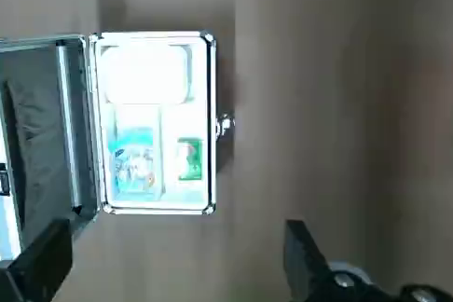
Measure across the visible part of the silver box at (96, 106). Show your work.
Real size: about 25.1 cm
Endpoints: (84, 36), (116, 213)
Size in the image = sqrt((116 - 84)^2 + (213 - 36)^2) = 180 px
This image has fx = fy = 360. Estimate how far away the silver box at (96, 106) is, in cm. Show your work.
Distance from the camera = focal length * real size / size in the image = 360 * 25.1 / 180 = 50.2 cm
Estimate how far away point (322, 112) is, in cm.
58.6
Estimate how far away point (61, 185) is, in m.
0.461
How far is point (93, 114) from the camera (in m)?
0.491
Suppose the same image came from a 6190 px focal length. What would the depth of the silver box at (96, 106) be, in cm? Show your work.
Distance from the camera = focal length * real size / size in the image = 6190 * 25.1 / 180 = 863.2 cm
